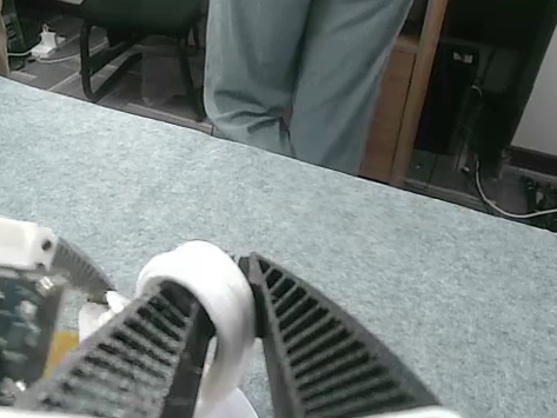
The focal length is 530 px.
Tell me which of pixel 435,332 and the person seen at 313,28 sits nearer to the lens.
Pixel 435,332
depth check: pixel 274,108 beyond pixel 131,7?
No
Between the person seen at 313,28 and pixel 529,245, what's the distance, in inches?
~21.5 in
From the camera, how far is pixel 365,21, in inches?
~35.1 in
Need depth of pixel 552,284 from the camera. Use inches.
~20.3 in
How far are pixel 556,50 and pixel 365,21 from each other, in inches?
~34.0 in
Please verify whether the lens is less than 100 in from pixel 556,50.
Yes
